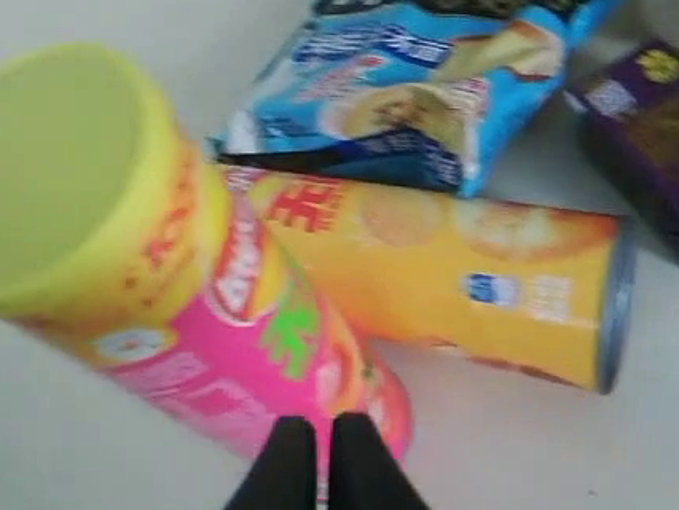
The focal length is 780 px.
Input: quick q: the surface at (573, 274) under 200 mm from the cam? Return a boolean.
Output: False
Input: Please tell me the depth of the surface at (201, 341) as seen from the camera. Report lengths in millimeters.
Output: 202
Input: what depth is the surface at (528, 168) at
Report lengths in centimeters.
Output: 38.3
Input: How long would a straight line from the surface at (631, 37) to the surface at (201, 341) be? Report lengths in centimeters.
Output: 29.4
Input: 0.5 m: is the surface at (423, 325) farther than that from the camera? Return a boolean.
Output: False
